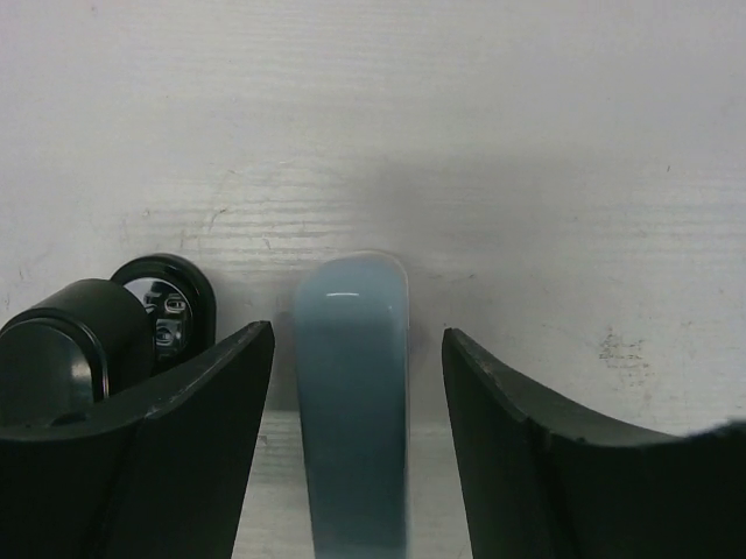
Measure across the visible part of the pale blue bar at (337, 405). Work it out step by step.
Real size ≈ 2.8 cm
Opposite edges: (298, 405), (407, 405)
Apparent size = 407 - 298 = 109 px
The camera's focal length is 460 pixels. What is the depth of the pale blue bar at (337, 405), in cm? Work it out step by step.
Depth = focal length · real size / apparent size = 460 · 2.8 / 109 = 11.8 cm
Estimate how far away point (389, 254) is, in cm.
15.8
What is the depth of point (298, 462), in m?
0.17
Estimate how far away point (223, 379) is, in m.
0.11
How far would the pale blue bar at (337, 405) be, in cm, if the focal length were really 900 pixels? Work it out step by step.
Depth = focal length · real size / apparent size = 900 · 2.8 / 109 = 23.1 cm
